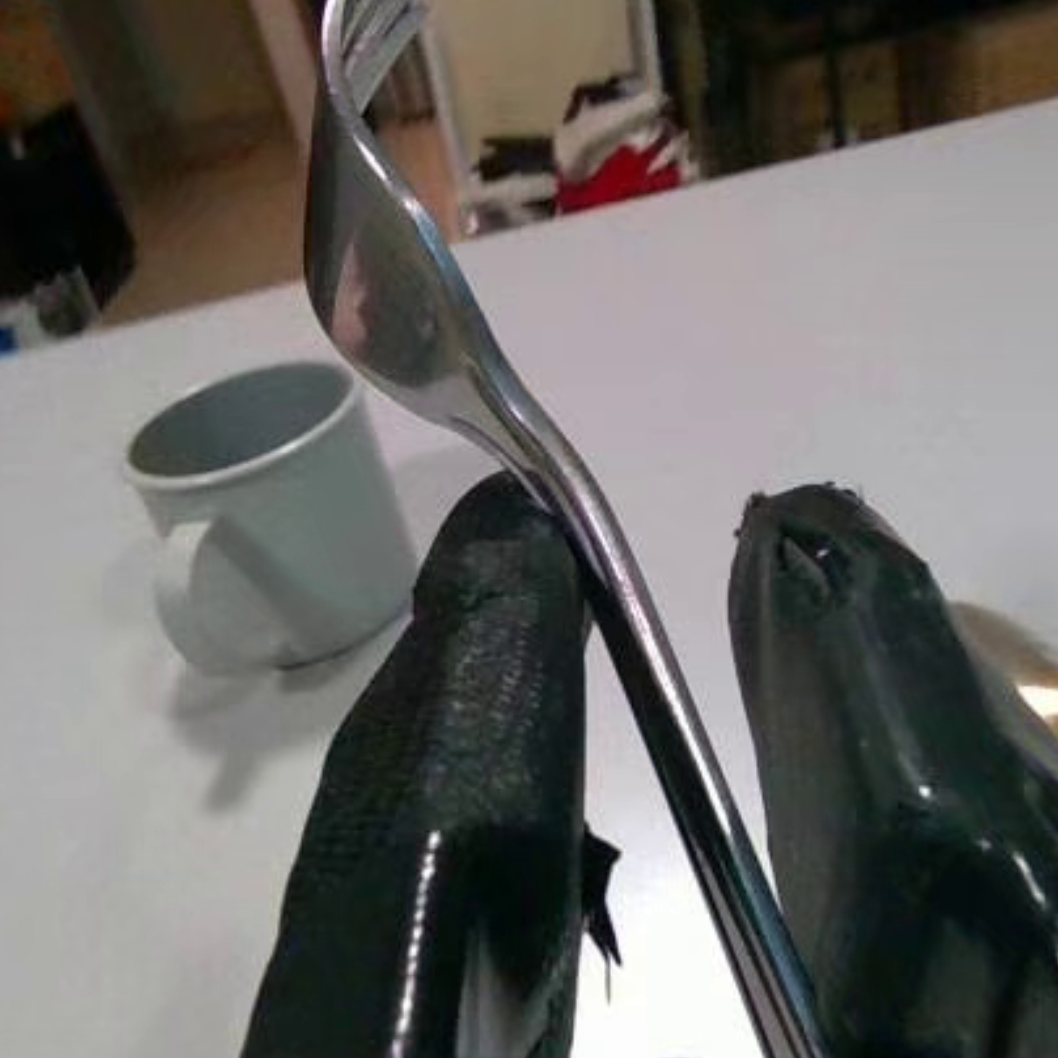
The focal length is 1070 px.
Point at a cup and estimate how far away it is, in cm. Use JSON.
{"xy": [286, 559], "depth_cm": 32.7}
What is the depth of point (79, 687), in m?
0.374
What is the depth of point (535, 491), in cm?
9.4
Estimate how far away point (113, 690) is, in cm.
36.7
